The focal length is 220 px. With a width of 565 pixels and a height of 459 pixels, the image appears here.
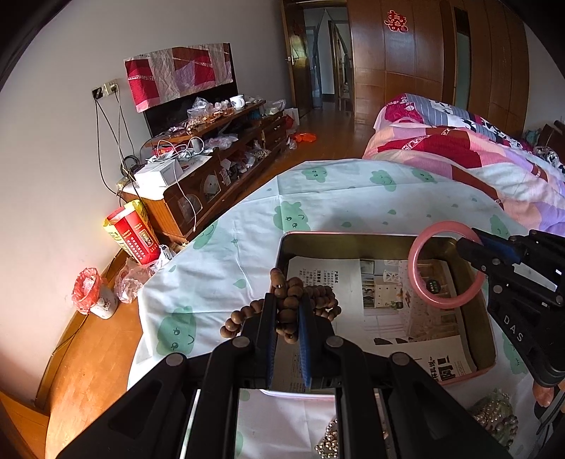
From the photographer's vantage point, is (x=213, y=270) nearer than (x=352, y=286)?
No

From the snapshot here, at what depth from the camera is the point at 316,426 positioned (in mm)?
126

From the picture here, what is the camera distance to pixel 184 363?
0.201 feet

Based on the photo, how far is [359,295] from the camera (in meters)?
0.208

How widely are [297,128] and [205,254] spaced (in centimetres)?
267.2

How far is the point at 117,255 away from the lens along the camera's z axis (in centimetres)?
107.2

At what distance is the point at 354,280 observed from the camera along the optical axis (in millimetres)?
220

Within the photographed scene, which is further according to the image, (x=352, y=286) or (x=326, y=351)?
(x=352, y=286)

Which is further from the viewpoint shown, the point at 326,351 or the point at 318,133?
the point at 318,133

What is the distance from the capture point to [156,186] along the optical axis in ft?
2.786

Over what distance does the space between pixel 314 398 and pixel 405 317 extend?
0.121 meters

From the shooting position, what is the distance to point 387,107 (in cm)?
127.6

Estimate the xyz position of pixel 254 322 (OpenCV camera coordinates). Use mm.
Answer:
(-14, 36, 93)

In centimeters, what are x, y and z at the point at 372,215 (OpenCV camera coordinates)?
(12.4, -3.9, 28.9)

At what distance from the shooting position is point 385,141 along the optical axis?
0.791 m

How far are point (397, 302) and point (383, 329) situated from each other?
34 millimetres

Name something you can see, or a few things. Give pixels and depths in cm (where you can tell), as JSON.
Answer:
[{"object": "open metal tin", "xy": [352, 241], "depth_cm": 21.7}, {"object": "brown wooden bead bracelet", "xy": [293, 299]}, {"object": "wooden floor", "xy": [91, 356]}]

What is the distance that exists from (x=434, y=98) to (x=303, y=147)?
193.4cm
